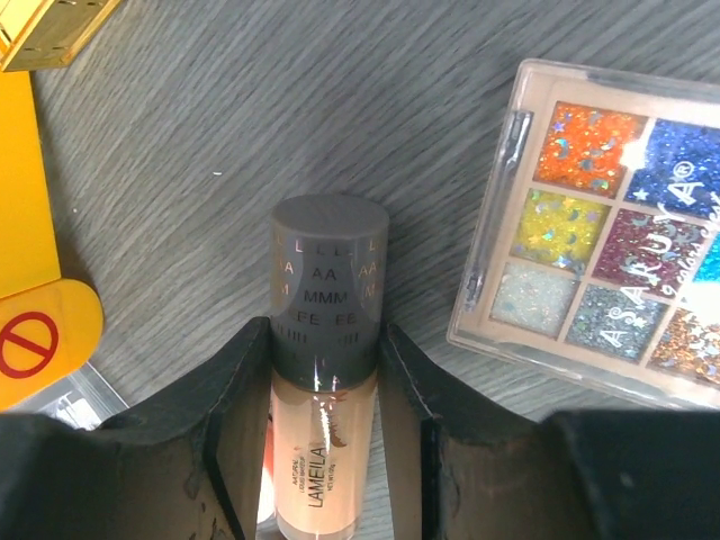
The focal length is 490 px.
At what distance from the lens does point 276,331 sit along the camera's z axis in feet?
0.420

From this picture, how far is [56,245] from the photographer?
187 millimetres

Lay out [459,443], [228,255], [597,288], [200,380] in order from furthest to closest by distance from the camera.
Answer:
[228,255] > [597,288] > [200,380] > [459,443]

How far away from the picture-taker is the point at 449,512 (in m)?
0.068

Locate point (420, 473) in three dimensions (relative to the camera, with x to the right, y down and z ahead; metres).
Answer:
(0.011, 0.037, 0.088)

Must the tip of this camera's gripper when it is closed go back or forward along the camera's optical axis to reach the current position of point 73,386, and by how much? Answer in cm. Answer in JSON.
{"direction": "forward", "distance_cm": 6.3}

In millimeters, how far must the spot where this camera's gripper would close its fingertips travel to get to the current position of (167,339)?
76

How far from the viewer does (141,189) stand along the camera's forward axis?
0.161 m

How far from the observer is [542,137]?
0.108 metres

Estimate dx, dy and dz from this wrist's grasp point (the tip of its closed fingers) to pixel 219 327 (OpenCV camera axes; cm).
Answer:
(-4.0, 0.1, 2.6)

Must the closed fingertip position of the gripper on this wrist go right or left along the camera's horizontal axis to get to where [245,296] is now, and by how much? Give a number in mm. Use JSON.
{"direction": "left", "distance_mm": 28}

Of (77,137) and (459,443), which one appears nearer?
(459,443)

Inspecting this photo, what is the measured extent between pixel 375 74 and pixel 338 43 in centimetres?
1.2

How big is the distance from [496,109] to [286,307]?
0.069 meters

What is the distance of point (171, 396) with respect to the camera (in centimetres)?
8.6

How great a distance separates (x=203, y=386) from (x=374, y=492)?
115 millimetres

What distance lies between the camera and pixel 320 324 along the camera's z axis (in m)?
0.119

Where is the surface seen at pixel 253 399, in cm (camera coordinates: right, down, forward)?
(-2.5, 3.1, 11.4)

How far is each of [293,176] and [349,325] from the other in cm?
4.8

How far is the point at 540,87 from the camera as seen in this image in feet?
0.334

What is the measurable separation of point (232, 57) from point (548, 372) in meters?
0.122

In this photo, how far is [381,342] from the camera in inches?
5.24

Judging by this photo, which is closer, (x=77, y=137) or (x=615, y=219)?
(x=615, y=219)

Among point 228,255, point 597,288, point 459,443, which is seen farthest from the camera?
point 228,255

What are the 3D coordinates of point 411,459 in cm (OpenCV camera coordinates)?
(1.0, 3.8, 9.8)

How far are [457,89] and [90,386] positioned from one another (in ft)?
0.645

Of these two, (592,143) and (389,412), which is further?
(389,412)
